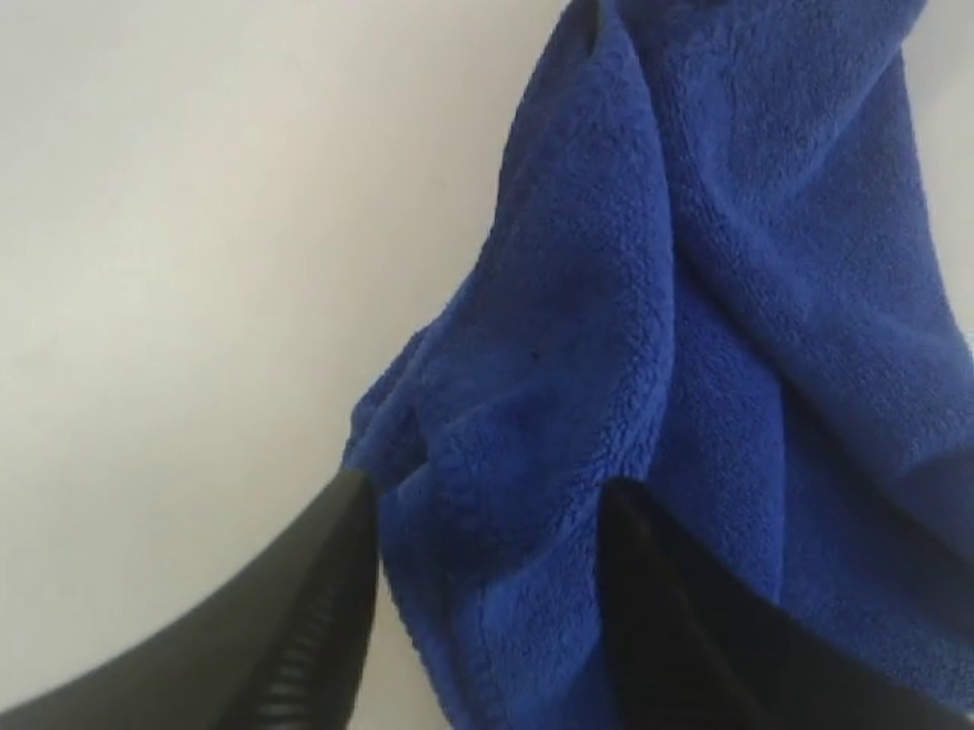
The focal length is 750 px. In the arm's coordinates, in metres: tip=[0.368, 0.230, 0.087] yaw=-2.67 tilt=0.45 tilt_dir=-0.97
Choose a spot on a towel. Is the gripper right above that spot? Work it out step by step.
Towel: pixel (702, 311)
Going straight down, the gripper lands at: (495, 482)
Offset right in the image ≈ 0.045 m
Offset up in the image ≈ 0.041 m
Image right, in the arm's axes = (cos(yaw), sin(yaw)) = (cos(-2.67), sin(-2.67)) = (-0.891, -0.454)
Image up, in the arm's axes = (-sin(yaw), cos(yaw)) = (0.454, -0.891)
Move = offset right × image right + offset up × image up = 0.045 × (-0.891, -0.454) + 0.041 × (0.454, -0.891) = (-0.021, -0.057) m
New position = tip + move = (0.368, 0.230) + (-0.021, -0.057) = (0.347, 0.173) m
Length of the move = √((-0.021)² + (-0.057)²) = 0.061 m
Lined up (within 0.02 m)? 0.061 ≥ 0.02, so no
